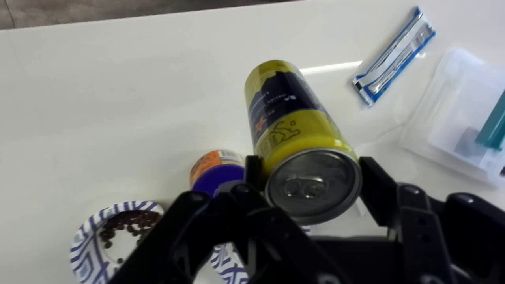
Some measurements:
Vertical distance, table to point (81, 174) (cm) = 0.0
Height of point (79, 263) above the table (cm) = 3.4
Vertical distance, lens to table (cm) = 37.2
